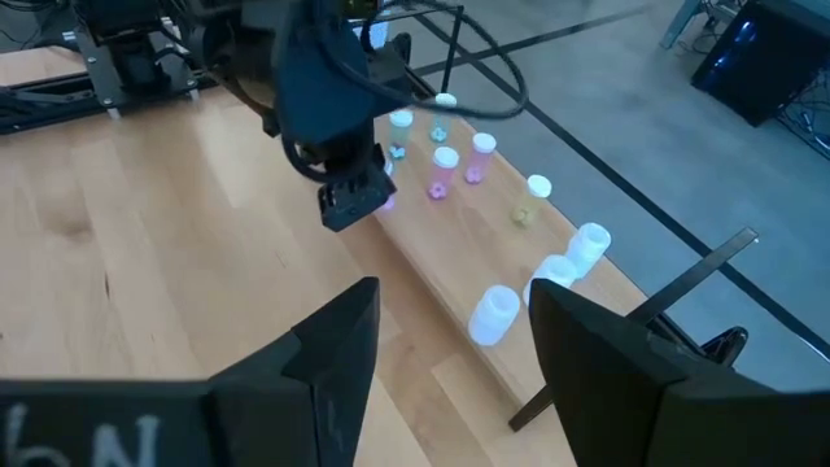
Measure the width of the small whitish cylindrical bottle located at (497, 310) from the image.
Approximately 3 cm.

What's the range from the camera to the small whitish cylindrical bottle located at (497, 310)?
It's 35 cm away.

